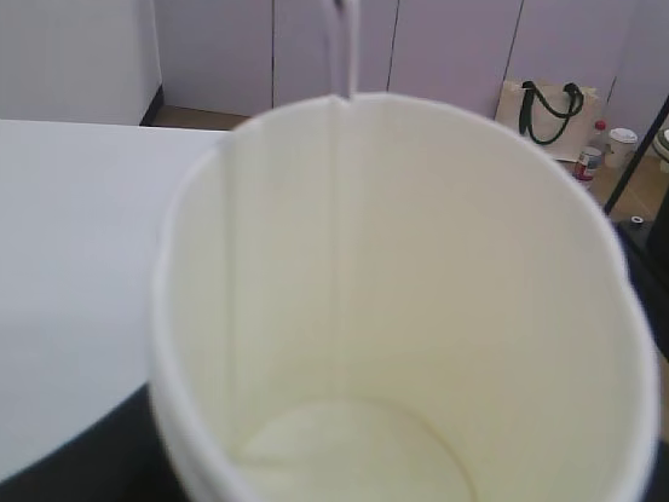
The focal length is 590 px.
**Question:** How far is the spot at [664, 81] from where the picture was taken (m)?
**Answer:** 2.090 m

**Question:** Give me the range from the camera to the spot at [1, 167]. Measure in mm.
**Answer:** 418 mm

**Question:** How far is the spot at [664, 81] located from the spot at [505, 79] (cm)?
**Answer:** 57.9 cm

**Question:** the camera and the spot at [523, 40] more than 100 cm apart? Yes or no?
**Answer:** Yes

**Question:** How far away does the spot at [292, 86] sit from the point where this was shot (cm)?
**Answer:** 203.2 cm

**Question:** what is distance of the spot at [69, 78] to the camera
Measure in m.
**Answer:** 1.274 m

